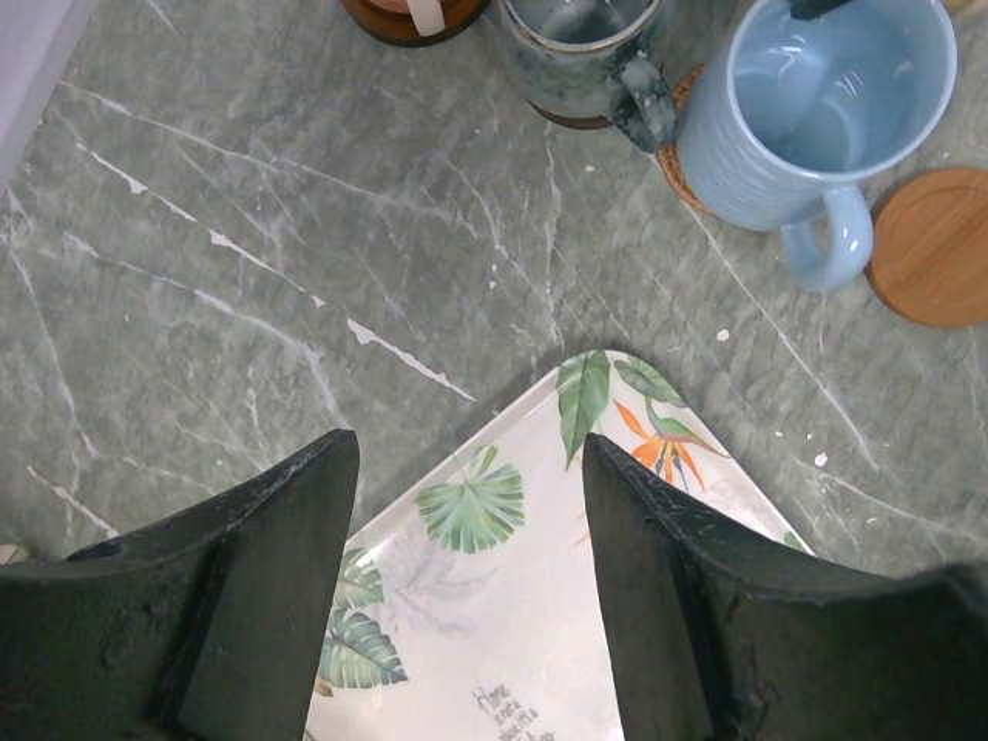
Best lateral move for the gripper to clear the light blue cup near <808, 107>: left.
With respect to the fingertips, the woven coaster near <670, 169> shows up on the right side of the frame.
